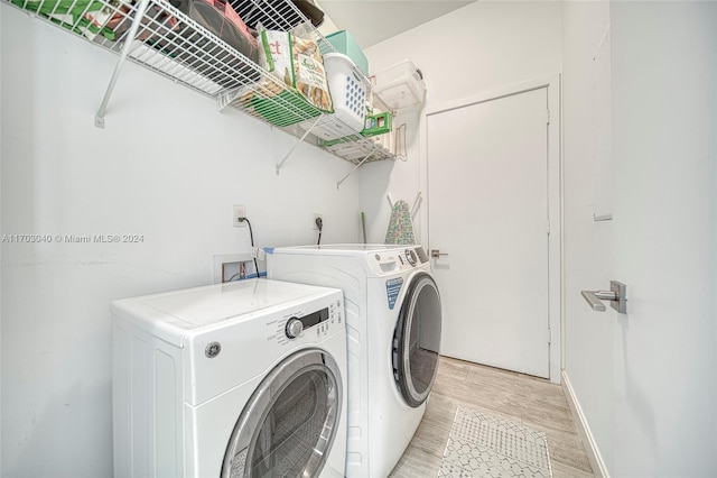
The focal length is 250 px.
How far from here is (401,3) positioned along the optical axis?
209cm

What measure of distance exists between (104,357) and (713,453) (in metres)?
1.59

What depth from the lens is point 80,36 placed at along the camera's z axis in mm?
892

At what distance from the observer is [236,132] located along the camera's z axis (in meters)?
1.41

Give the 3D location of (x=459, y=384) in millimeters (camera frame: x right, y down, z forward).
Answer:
(742, 1061, 1836)

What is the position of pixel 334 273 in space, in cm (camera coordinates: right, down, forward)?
(-11, 15, 110)

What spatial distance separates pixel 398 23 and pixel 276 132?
1.68 m

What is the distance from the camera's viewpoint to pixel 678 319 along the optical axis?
45 cm

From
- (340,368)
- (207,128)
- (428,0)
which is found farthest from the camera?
(428,0)

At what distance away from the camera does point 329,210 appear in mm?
2188

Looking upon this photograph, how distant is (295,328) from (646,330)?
33.2 inches

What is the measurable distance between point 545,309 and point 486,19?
2.31 metres

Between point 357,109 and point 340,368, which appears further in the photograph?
point 357,109

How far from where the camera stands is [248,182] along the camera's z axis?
148 cm

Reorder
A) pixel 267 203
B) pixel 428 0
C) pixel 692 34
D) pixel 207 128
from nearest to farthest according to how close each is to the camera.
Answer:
pixel 692 34 → pixel 207 128 → pixel 267 203 → pixel 428 0

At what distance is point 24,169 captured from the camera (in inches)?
30.8

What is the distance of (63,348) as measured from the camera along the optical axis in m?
0.85

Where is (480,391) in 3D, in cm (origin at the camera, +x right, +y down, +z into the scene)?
(85, 106, 175)

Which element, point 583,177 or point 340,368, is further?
point 583,177

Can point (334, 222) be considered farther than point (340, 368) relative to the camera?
Yes

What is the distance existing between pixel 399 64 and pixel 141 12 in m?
1.70

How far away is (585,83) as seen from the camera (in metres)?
1.27

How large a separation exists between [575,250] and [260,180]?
6.35ft
